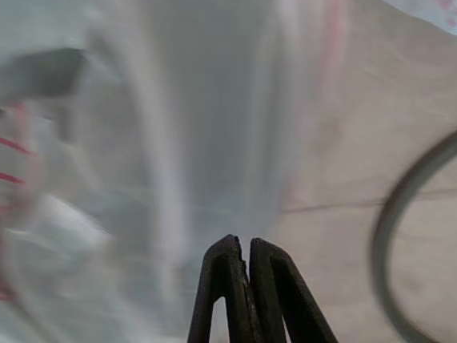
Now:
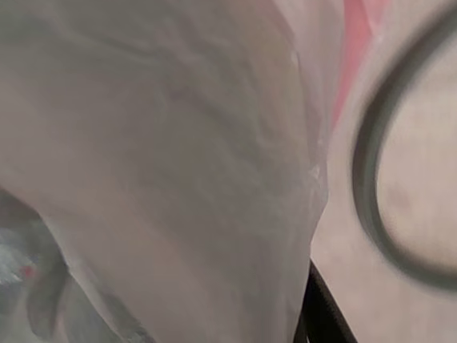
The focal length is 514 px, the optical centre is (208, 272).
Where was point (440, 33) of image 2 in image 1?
[442, 157]
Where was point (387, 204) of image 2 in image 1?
[400, 287]
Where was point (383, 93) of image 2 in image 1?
[396, 198]
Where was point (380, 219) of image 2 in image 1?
[394, 299]
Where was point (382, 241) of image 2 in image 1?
[396, 319]
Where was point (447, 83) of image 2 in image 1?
[450, 195]
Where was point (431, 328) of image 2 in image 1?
out of view
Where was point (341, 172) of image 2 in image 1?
[361, 257]
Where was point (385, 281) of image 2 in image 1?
out of view
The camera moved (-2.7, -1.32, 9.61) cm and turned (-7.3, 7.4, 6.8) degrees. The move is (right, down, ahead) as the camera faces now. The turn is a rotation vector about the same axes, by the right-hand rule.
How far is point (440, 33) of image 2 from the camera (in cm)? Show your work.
Match in image 1: (442, 157)
Lens distortion: small
Without the rotation = (442, 157) rotated by (7.3, -7.4, -6.8) degrees = (355, 70)
Parallax in x = 355 - 440 = -85 px
Pixels from centre = 355 - 208 = 147 px
Depth = (focal length * move right - pixels from centre * move ahead) / parallax = (514 * (-2.7) - 147 * 9.61) / (-85) = (-1387.8 - 1412.67) / (-85) = -2800.47 / (-85) = 32.9 cm
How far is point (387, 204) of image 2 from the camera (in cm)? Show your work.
Match in image 1: (400, 287)
Lens distortion: small
Without the rotation = (400, 287) rotated by (7.3, -7.4, -6.8) degrees = (325, 204)
Parallax in x = 325 - 387 = -62 px
Pixels from centre = 325 - 208 = 117 px
Depth = (focal length * move right - pixels from centre * move ahead) / parallax = (514 * (-2.7) - 117 * 9.61) / (-62) = (-1387.8 - 1124.37) / (-62) = -2512.17 / (-62) = 40.5 cm
